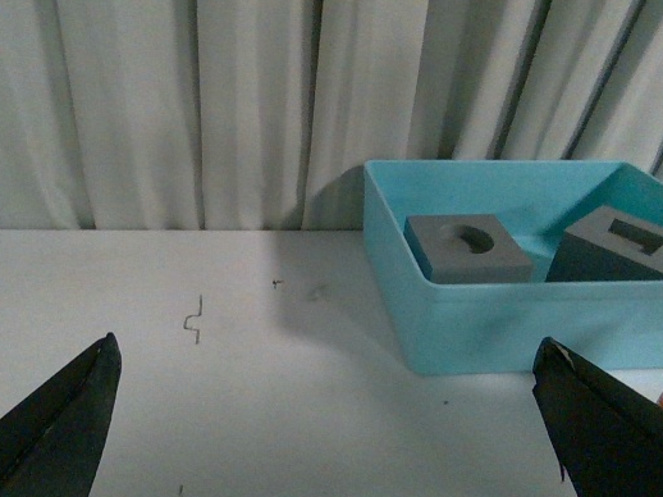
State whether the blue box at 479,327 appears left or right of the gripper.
right
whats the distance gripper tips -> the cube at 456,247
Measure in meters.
roughly 0.409 meters
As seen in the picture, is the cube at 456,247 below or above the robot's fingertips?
above
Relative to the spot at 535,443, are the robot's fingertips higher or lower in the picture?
higher
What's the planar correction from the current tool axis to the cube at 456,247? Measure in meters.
right by 0.166 meters, then down by 0.179 meters
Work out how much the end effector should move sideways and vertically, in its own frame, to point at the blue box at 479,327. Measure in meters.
right by 0.158 meters, then down by 0.196 meters
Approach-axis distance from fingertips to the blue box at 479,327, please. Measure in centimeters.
roughly 23.6 centimeters
